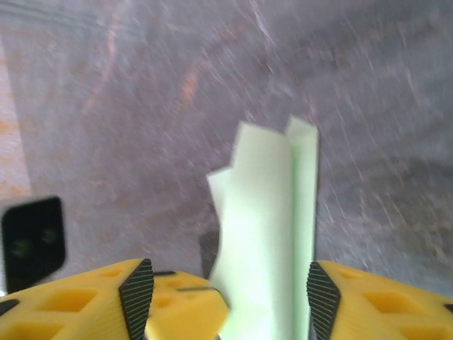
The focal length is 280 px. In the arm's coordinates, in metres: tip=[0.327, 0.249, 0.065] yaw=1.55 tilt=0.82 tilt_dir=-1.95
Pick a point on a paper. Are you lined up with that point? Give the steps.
Paper: at (258, 194)
Where the gripper would land, going straight down: (307, 228)
Offset right in the image ≈ -0.016 m
Offset up in the image ≈ 0.017 m
Image right, in the arm's axes = (cos(yaw), sin(yaw)) = (cos(1.55), sin(1.55)) = (0.021, 1.000)
Image up, in the arm's axes = (-sin(yaw), cos(yaw)) = (-1.000, 0.021)
Move = offset right · image right + offset up · image up = -0.016 · (0.021, 1.000) + 0.017 · (-1.000, 0.021) = (-0.017, -0.016) m
New position = tip + move = (0.327, 0.249) + (-0.017, -0.016) = (0.310, 0.233) m
Length of the move = √((-0.017)² + (-0.016)²) = 0.023 m
Lined up (within 0.02 m)? 0.023 ≥ 0.02, so no
